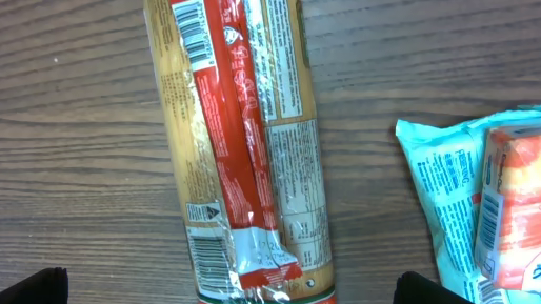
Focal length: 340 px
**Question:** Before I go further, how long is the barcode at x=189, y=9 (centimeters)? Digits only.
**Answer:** 3

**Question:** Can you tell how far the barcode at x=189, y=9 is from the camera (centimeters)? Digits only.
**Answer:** 16

